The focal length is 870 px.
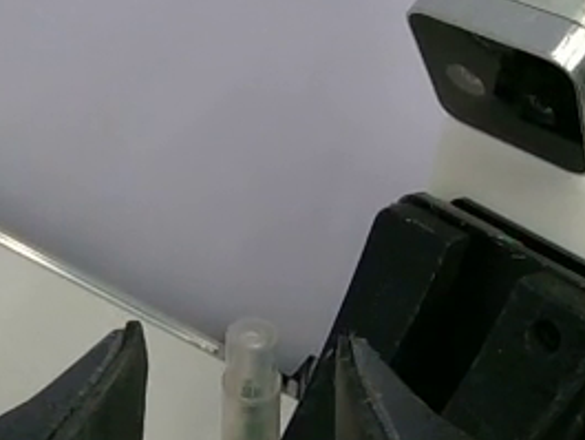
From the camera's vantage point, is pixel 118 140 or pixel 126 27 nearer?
pixel 126 27

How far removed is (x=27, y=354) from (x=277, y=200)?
0.832 feet

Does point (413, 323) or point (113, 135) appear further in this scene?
point (113, 135)

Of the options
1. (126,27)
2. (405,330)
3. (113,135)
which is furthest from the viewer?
(113,135)

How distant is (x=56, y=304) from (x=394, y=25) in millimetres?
365

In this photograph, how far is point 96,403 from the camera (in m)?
0.106

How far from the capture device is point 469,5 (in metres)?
0.178

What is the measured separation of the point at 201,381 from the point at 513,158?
597 millimetres

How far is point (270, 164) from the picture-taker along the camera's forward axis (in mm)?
763

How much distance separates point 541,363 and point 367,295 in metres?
0.043

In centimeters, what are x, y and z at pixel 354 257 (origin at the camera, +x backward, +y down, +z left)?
(-80.4, 3.5, -5.7)

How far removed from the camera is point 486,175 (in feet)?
0.681

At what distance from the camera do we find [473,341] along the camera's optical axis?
7.78 inches

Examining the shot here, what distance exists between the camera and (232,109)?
73.9 cm

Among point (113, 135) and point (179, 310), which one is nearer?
point (113, 135)

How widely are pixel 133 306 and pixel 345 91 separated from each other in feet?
0.900

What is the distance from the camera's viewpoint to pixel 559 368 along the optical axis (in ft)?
0.561

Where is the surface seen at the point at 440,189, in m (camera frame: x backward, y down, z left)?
(-0.218, -0.008, -0.037)

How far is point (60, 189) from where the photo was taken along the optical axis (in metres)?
0.792

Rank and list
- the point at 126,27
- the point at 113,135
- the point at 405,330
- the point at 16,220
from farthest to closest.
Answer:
the point at 16,220, the point at 113,135, the point at 126,27, the point at 405,330

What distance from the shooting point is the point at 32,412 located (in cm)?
10.4

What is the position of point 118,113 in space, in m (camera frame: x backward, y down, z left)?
(-0.750, -0.092, 0.151)
